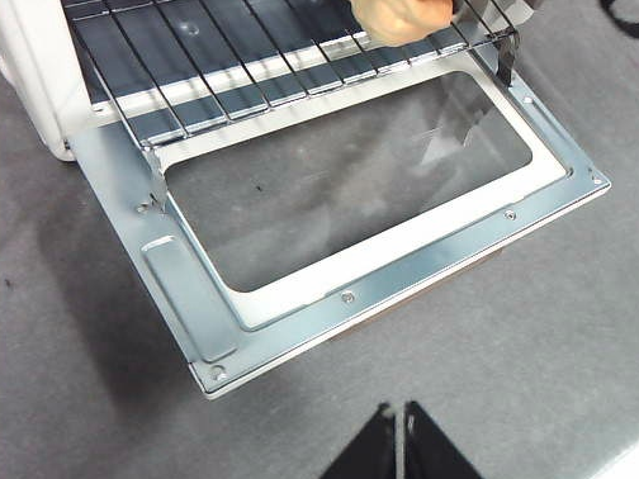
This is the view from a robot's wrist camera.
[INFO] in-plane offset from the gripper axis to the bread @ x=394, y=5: 0.1 inches left; 4.1 inches up.
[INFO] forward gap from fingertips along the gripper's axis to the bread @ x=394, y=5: 9.3 inches.
